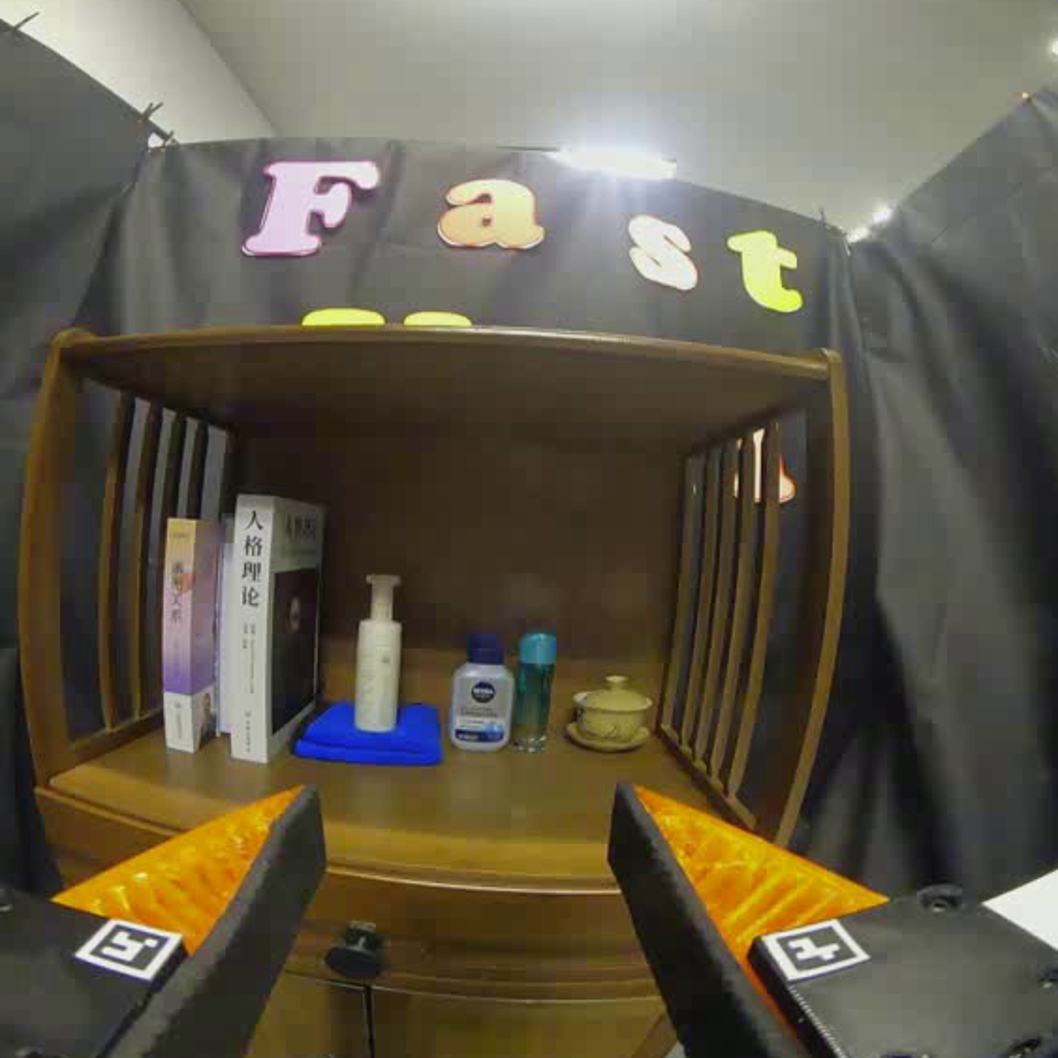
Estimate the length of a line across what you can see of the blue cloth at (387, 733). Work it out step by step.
Physical size ≈ 12.8 cm
Endpoints: (303, 732), (439, 735)
Size in pixels = sqrt((439 - 303)^2 + (735 - 732)^2) = 136 px
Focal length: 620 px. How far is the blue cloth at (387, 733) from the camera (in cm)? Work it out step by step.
Distance = focal length * physical size / size in pixels = 620 * 12.8 / 136 = 58.4 cm
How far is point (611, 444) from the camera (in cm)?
64.6
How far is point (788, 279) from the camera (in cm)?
110.9
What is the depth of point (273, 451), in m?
0.701
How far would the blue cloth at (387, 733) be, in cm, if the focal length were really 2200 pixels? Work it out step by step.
Distance = focal length * physical size / size in pixels = 2200 * 12.8 / 136 = 207.1 cm
